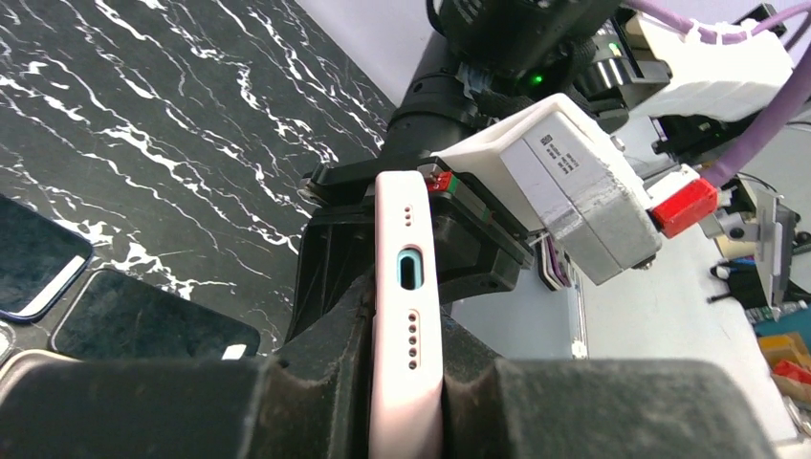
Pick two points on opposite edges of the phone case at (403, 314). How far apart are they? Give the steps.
True size ≈ 1.2 cm
Edge pixels: (376, 314), (440, 315)
Size in the image = √((440 − 376)² + (315 − 314)²) = 64 px
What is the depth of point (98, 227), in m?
0.332
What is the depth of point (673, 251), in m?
2.633
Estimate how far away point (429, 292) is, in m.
0.080
